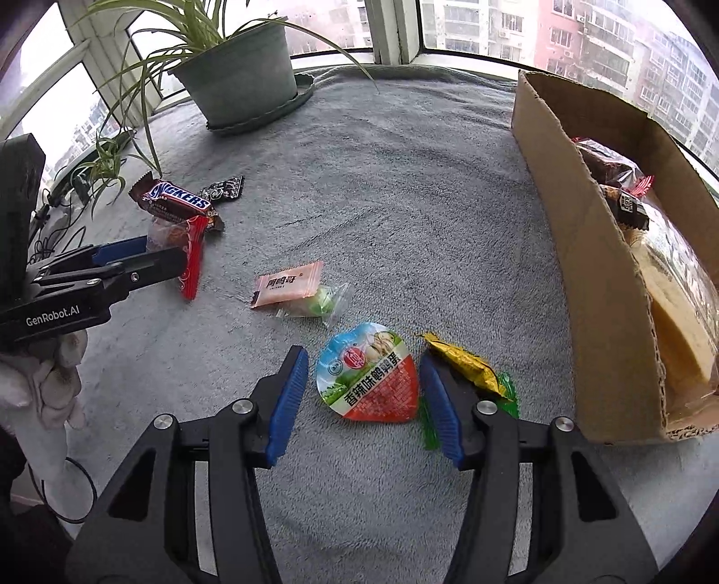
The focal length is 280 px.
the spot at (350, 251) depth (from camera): 159 mm
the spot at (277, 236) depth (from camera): 174 mm
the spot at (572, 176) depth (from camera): 100 mm
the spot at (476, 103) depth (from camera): 224 mm
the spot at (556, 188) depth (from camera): 125 mm
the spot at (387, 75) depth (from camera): 277 mm
